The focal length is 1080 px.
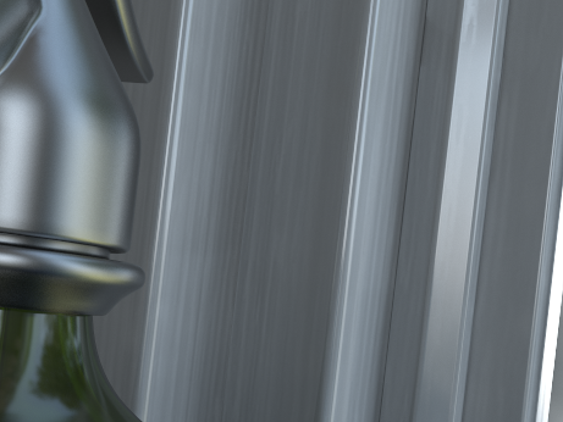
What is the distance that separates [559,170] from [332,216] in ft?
0.20

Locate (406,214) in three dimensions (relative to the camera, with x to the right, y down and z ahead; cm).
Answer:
(3, 0, 29)

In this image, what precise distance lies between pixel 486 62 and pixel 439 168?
3cm

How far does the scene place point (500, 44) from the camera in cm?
29

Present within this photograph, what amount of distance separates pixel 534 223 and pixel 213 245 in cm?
8

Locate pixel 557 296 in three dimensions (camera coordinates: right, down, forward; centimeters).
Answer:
(7, 2, 28)

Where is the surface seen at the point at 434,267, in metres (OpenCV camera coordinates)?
(0.04, 0.01, 0.28)

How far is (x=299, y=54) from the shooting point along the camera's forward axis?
0.95ft

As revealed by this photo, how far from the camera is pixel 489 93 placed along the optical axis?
0.29m

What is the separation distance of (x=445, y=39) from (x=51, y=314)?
350cm

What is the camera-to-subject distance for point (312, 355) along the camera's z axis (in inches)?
10.8

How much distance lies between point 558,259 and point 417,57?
65mm

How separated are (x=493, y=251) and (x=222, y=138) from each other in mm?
77

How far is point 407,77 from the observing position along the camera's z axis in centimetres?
29

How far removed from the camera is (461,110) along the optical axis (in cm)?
29

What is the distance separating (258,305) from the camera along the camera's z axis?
0.94 feet

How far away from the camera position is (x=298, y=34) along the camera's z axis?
292 millimetres

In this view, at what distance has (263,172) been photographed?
293 mm
